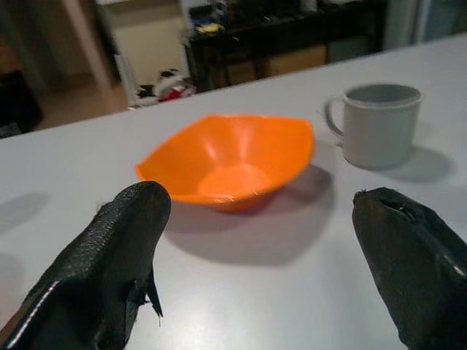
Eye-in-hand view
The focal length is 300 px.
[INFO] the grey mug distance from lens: 31.8 cm
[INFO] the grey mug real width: 10.6 cm
